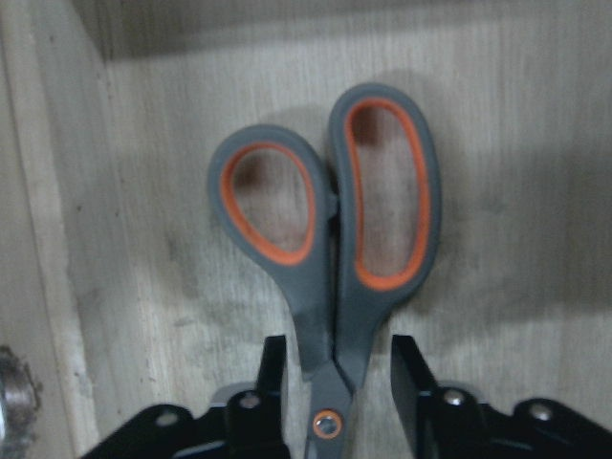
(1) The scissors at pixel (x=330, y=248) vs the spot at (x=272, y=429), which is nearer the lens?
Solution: The spot at (x=272, y=429).
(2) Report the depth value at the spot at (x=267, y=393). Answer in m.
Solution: 0.107 meters.
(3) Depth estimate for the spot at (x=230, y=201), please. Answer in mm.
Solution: 150 millimeters.
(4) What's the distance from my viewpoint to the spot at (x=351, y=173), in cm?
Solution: 14.3 centimeters.
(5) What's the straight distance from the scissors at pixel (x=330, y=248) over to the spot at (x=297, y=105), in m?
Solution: 0.052 meters.
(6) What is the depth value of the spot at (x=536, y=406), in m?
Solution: 0.101 meters.
